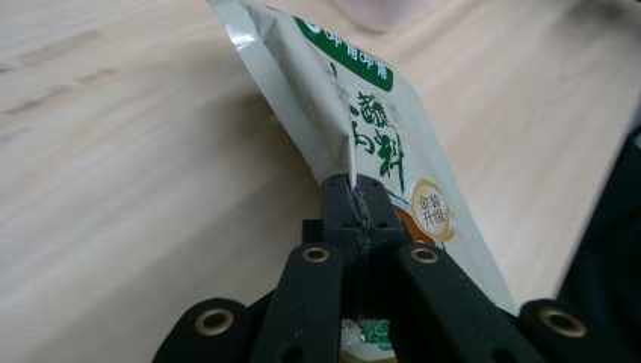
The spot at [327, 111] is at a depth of 114 millimetres.
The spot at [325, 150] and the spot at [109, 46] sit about 148 millimetres from each other.
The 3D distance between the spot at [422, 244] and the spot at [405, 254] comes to 7 millimetres.
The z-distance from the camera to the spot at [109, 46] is 182 millimetres.
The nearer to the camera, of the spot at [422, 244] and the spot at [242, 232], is the spot at [422, 244].
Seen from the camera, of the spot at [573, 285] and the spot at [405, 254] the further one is the spot at [573, 285].
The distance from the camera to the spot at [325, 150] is 123 millimetres.
